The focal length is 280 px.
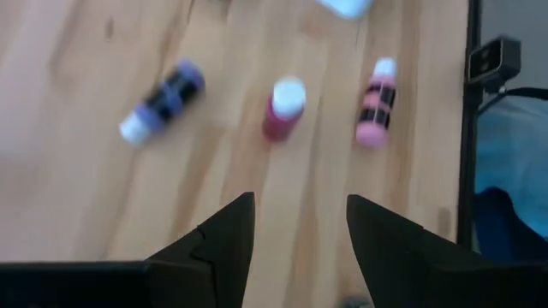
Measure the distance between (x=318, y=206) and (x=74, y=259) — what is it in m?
0.254

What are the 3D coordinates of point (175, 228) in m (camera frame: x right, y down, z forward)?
(-0.104, 0.075, 0.287)

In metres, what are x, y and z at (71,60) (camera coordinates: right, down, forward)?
(-0.229, -0.108, 0.307)

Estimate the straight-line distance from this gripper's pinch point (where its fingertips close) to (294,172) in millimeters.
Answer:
206

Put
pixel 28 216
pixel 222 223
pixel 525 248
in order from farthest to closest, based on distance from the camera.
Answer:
pixel 525 248
pixel 28 216
pixel 222 223

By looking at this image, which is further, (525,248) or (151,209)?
(525,248)

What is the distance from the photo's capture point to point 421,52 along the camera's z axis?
1.211ft

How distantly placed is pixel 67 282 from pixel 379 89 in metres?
0.329

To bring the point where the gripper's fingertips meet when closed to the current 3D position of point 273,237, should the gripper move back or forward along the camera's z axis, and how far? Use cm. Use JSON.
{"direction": "forward", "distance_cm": 18.8}

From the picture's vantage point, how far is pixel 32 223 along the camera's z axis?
27.0 cm

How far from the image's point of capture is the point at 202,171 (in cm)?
30.2

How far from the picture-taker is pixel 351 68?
35.1cm

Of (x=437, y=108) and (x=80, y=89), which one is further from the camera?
(x=437, y=108)

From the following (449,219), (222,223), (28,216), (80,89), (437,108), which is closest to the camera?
(222,223)

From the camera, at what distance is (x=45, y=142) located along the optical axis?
0.286 metres

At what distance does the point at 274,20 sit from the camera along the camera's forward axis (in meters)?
0.350

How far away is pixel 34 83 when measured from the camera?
29.7 cm

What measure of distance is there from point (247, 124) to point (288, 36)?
0.420 ft

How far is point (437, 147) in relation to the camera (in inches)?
13.57

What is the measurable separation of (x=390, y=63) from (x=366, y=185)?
0.488ft

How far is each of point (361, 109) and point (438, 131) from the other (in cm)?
10.5

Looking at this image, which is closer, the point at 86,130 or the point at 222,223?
the point at 222,223

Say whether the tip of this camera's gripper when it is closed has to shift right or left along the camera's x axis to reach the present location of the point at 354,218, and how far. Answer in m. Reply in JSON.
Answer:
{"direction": "right", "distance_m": 0.018}

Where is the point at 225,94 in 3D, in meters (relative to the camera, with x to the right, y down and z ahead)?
(-0.059, -0.072, 0.323)

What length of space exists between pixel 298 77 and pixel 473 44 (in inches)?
10.10

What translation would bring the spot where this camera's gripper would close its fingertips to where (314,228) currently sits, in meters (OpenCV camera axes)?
(0.032, 0.061, 0.196)

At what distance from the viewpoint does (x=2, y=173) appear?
0.903 feet
